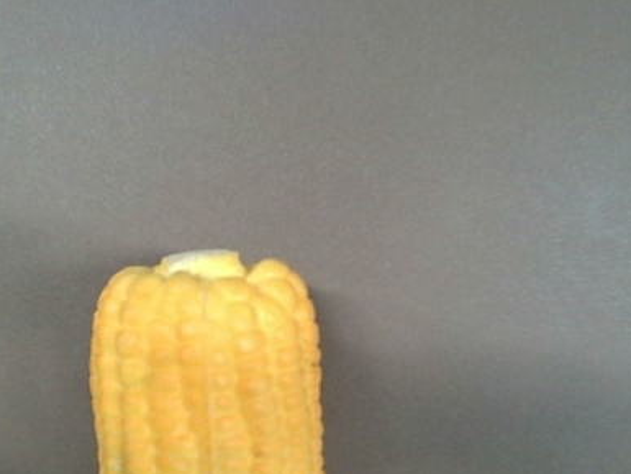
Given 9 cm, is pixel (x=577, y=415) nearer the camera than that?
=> nope
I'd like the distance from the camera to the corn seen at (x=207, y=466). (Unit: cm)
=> 11.8 cm
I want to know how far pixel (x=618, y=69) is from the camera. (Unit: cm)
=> 17.4 cm
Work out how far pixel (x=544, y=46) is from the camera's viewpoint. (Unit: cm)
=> 17.2 cm
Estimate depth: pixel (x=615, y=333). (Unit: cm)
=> 17.4 cm
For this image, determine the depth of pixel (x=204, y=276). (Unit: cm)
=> 12.9 cm
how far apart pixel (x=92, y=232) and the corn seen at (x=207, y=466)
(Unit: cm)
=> 7.1 cm
